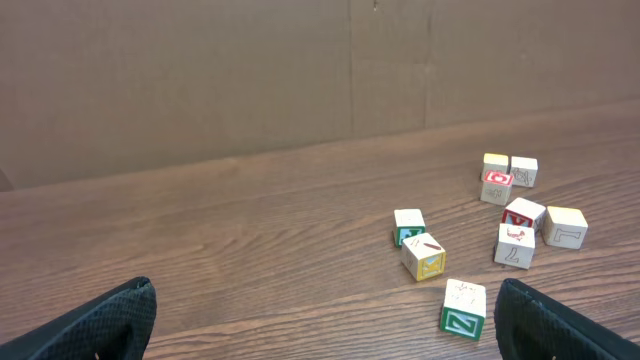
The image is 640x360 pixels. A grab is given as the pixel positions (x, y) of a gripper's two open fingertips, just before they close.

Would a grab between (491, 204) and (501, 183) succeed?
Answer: Yes

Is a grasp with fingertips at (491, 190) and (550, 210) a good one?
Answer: No

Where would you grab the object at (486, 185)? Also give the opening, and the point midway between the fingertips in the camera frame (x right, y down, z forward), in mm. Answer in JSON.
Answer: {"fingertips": [[470, 185], [525, 202]], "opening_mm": 68, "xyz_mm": [224, 16, 413]}

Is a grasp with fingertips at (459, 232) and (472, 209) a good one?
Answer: No

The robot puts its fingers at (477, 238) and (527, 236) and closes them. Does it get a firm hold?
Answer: No

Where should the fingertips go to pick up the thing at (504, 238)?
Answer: [[482, 246], [542, 258]]

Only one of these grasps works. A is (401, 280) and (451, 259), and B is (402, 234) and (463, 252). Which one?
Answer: A

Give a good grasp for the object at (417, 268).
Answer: [[390, 253], [455, 274]]

